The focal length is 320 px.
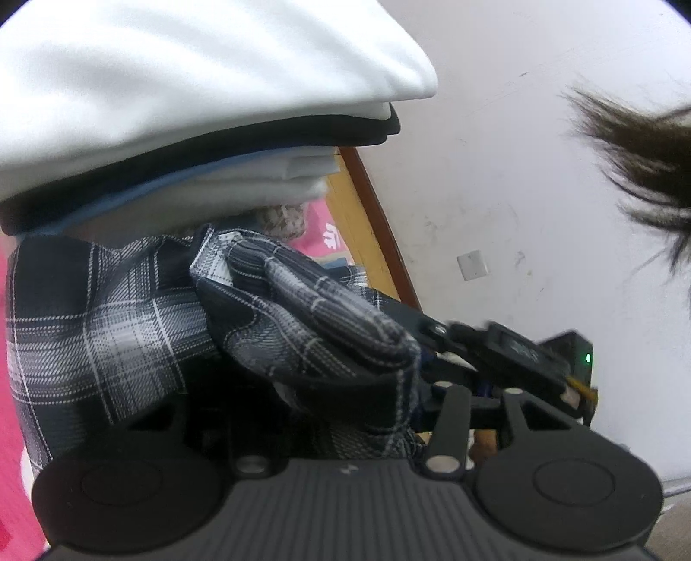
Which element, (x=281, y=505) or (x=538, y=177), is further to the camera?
(x=538, y=177)

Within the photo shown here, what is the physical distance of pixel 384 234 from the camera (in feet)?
3.962

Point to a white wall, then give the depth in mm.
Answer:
(518, 172), 799 mm

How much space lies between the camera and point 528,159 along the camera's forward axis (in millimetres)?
764

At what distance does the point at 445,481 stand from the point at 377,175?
1188mm

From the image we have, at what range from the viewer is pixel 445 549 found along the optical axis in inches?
1.38

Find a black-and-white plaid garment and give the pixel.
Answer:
(129, 311)

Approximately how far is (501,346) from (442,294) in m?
0.962

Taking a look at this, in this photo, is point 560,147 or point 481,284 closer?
point 560,147

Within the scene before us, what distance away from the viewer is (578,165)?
66.6cm

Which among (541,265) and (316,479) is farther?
(541,265)

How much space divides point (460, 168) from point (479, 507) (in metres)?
1.026

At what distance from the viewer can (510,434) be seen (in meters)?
0.067

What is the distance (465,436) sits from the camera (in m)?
0.068

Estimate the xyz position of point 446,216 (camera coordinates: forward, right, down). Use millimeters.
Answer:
(1016, 321, -233)

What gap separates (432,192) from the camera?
1022 millimetres

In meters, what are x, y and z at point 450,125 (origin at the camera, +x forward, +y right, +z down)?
(0.894, 0.319, -0.513)

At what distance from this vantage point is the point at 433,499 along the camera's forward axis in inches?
1.86

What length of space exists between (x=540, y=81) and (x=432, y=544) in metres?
1.009
